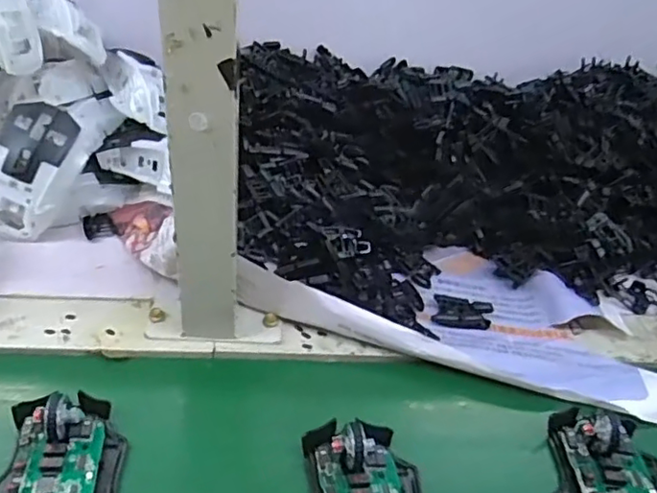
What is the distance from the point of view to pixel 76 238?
0.497 m

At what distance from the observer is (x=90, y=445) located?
0.345 meters

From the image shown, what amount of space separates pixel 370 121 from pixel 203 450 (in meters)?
0.322

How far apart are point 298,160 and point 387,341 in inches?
7.26

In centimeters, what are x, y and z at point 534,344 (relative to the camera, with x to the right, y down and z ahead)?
(15.3, 7.3, 46.5)

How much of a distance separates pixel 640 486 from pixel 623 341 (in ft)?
0.436

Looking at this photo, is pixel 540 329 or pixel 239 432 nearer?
pixel 239 432

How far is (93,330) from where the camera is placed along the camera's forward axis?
0.423m

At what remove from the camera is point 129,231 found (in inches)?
19.66

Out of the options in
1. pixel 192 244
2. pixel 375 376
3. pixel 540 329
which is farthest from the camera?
pixel 540 329

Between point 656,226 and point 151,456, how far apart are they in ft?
1.520

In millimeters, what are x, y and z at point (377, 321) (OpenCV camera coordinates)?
(34, 53, 428)

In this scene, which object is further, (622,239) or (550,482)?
(622,239)

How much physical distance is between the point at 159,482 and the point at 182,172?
7.04 inches

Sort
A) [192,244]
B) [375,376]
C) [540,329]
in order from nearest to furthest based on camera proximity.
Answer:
[192,244], [375,376], [540,329]

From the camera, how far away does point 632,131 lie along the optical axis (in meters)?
0.600

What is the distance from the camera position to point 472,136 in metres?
0.577

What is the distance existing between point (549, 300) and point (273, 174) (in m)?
0.245

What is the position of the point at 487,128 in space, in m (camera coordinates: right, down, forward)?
(0.147, -0.110, 0.575)

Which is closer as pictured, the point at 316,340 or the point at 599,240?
the point at 316,340

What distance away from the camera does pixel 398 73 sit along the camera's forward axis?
1.922ft

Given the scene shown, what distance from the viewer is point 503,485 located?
38.8 cm

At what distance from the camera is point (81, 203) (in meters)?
0.503
